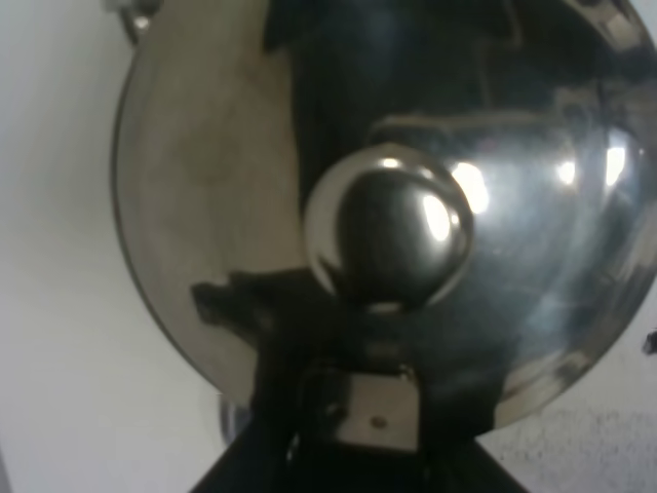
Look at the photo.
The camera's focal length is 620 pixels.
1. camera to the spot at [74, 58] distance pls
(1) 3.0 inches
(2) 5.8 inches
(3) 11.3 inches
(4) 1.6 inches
3
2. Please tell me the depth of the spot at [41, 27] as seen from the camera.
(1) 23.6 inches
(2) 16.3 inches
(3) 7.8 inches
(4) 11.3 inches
4
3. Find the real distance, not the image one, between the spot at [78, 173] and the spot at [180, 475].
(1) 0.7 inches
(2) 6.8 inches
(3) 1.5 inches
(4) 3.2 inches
2
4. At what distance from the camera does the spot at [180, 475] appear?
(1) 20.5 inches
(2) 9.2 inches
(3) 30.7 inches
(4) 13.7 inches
4
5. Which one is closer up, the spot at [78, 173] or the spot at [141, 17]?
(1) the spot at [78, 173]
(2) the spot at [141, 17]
2
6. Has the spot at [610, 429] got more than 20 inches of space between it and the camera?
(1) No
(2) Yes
1
